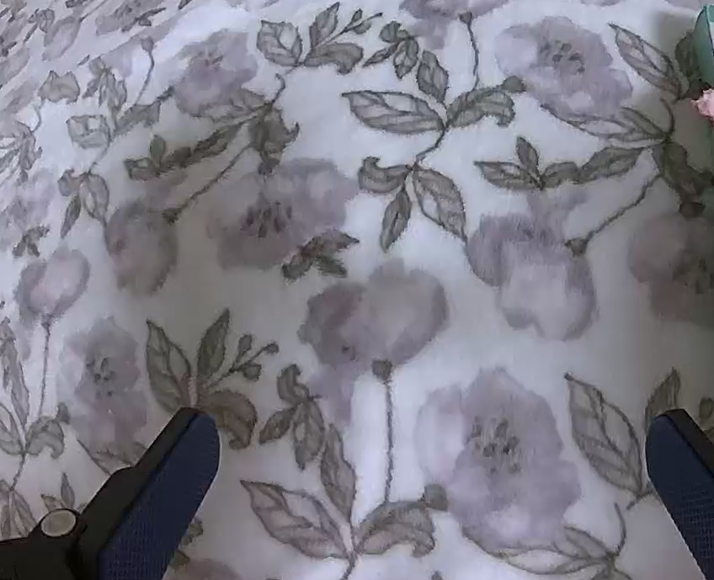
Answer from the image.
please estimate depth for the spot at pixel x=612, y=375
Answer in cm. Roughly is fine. 19
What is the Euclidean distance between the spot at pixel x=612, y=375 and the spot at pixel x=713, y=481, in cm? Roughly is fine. 13
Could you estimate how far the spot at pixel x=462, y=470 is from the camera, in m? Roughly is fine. 0.19
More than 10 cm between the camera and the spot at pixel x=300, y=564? yes
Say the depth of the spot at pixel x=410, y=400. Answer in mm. 208
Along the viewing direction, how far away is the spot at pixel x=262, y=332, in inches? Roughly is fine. 9
